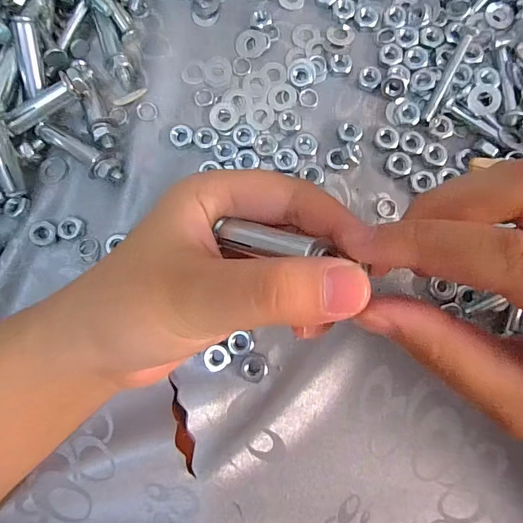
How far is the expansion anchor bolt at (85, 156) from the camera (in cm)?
22.0
